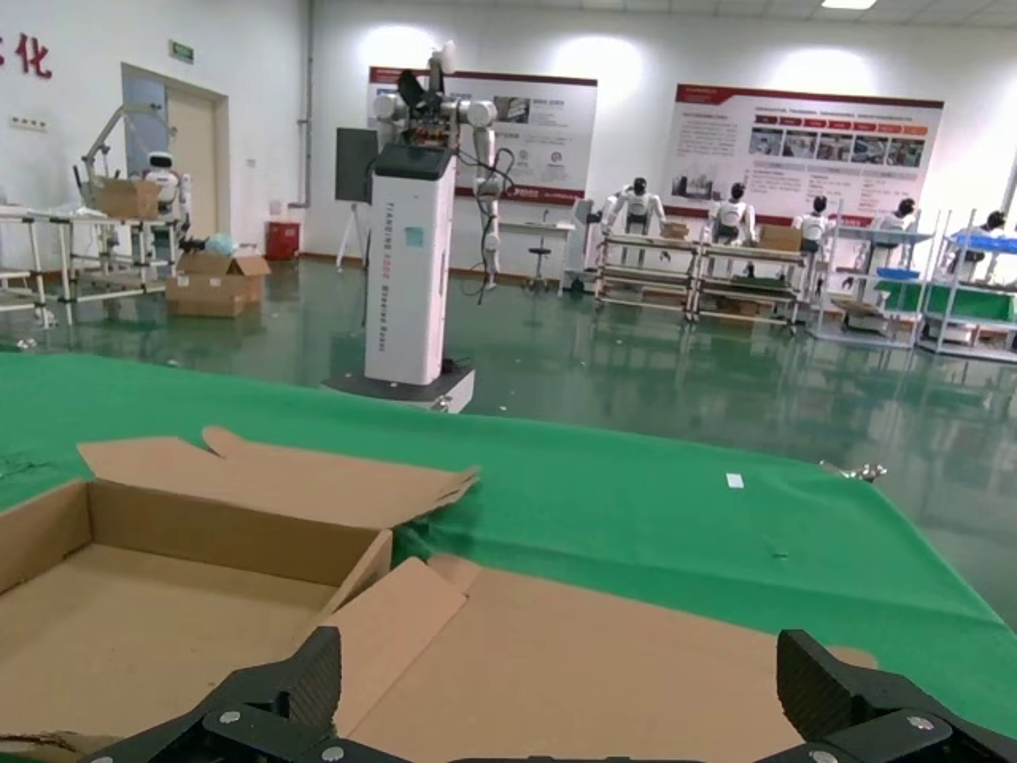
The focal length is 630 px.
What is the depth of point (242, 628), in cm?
40.7
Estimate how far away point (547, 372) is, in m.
3.98
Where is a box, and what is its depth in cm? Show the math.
Pixel: (210, 286)
Endpoints: (168, 283), (263, 287)
Size in pixels = √((263 - 168)² + (287 - 283)²) = 95 px
Physical size ≈ 70.9 cm
Distance from the camera = focal length · physical size / size in pixels = 630 · 70.9 / 95 = 470.2 cm
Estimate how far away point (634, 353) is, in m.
4.58
